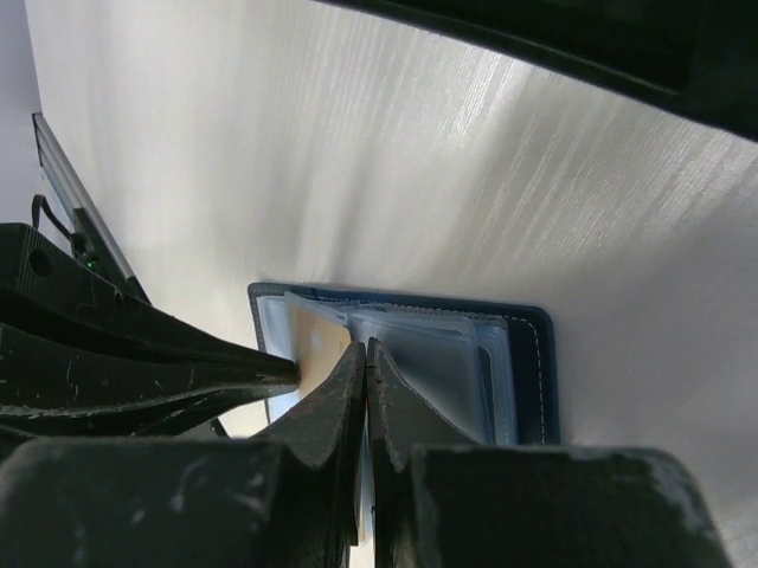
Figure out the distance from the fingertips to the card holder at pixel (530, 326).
2.1 in

